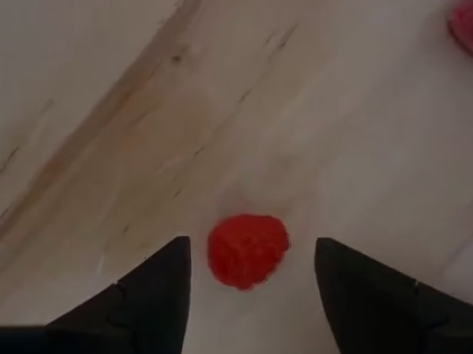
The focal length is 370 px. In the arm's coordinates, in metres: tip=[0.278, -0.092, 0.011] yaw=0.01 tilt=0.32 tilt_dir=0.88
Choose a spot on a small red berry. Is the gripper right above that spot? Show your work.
Small red berry: at (247, 250)
Where the gripper would land: (251, 256)
Gap right in the picture ≈ -0.002 m
Gap up in the picture ≈ 0.002 m
Picture right, in the arm's axes = (cos(yaw), sin(yaw)) = (cos(0.01), sin(0.01)) = (1.000, 0.010)
Picture up, in the arm's axes = (-sin(yaw), cos(yaw)) = (-0.010, 1.000)
Move = gap right × picture right + gap up × picture up = -0.002 × (1.000, 0.010) + 0.002 × (-0.010, 1.000) = (-0.002, 0.002) m
Goal = tip + move = (0.278, -0.092) + (-0.002, 0.002) = (0.276, -0.090) m
Distance to move = √((-0.002)² + 0.002²) = 0.003 m
Lined up (within 0.02 m)? 0.003 < 0.02, so yes
